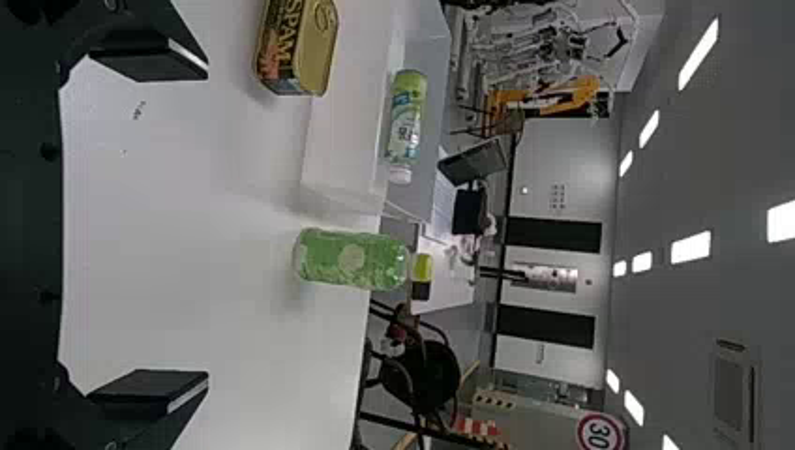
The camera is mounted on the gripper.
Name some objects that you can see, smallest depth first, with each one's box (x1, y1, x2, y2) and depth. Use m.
1. yellow spam can: [255, 0, 339, 96], 0.361 m
2. green plastic bottle: [292, 229, 411, 291], 0.435 m
3. green canister: [386, 69, 428, 184], 0.656 m
4. black computer monitor: [437, 137, 508, 186], 1.458 m
5. black office chair: [360, 300, 461, 450], 1.751 m

